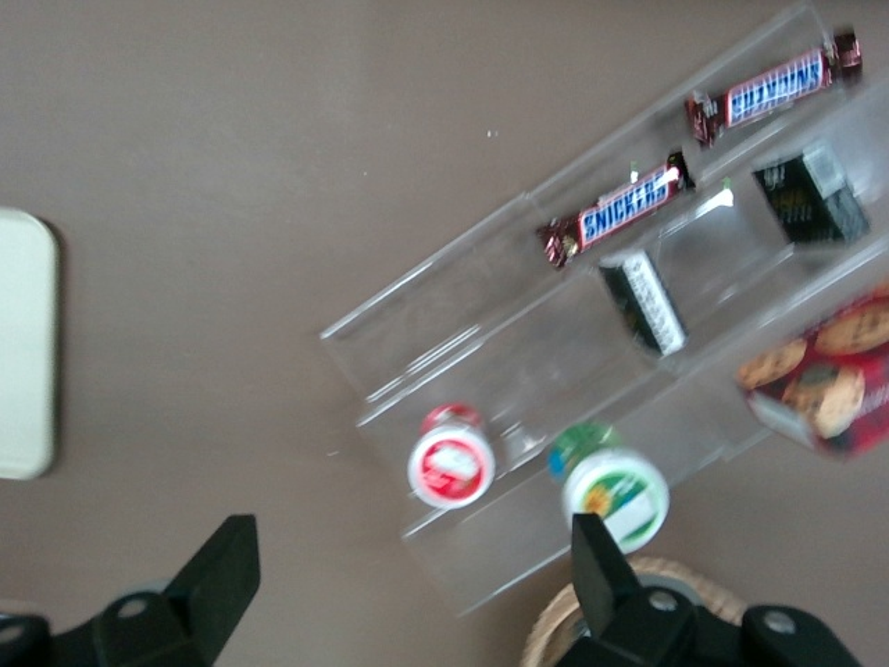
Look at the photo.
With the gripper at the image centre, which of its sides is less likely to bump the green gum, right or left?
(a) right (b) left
b
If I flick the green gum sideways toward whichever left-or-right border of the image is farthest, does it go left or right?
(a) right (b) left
b
